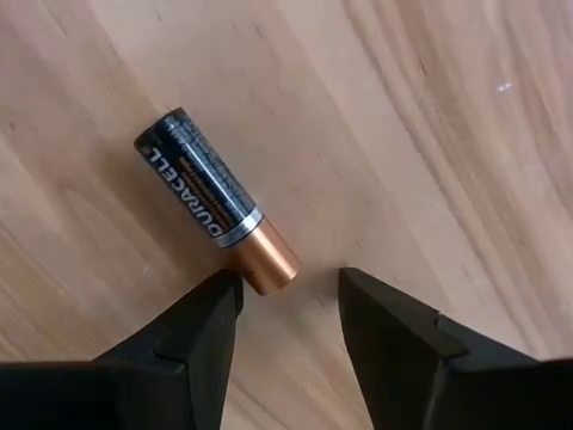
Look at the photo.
How long would the battery be if I held it up to a ruler? Round it. -> 5 cm
is the battery thinner than 3 cm across
(yes/no) -> yes
